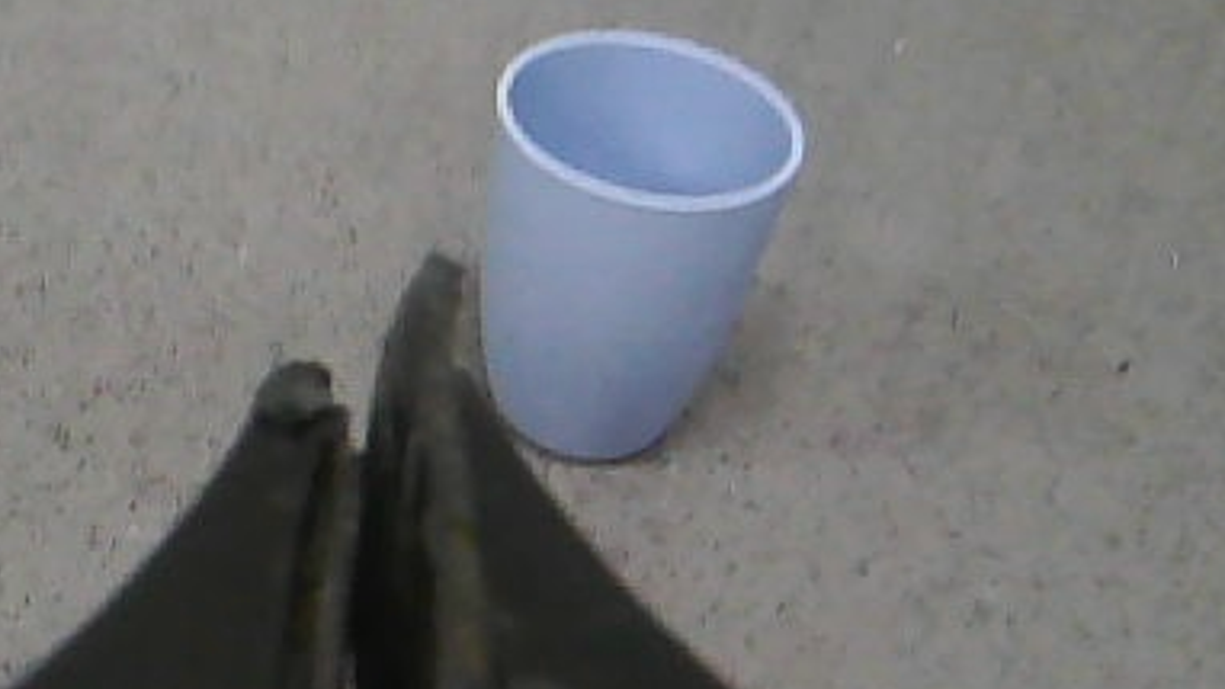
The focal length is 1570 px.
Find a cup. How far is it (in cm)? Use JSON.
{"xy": [646, 152], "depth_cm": 44.7}
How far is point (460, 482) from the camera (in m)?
0.099
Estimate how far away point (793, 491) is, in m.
0.443
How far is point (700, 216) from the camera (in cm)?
37.2
